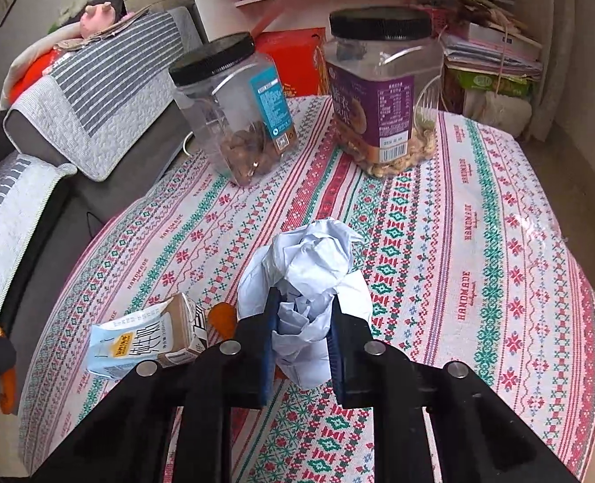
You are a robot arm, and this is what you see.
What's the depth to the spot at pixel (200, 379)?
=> 2.5 inches
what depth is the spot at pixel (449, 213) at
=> 8.9 inches
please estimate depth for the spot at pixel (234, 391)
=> 2.6 inches
